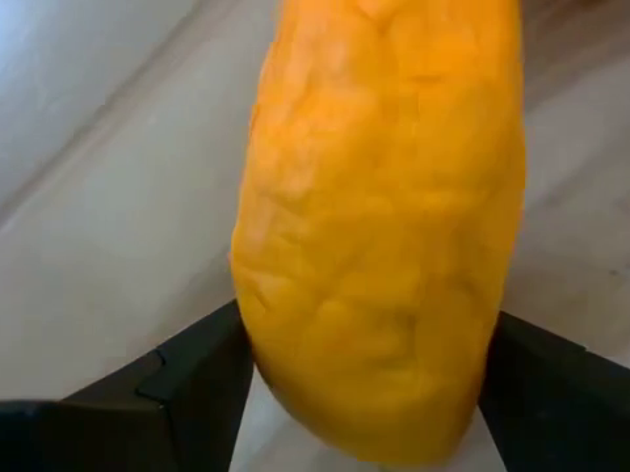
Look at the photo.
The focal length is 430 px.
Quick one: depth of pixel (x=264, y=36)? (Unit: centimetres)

About 11.3 cm.

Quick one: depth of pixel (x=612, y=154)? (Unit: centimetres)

About 10.4 cm.

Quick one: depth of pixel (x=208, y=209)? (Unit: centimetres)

About 11.9 cm.

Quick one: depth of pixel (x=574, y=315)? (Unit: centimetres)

About 10.7 cm.

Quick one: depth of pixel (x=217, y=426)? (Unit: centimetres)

About 7.7 cm.

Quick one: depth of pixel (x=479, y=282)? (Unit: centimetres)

About 7.1 cm.

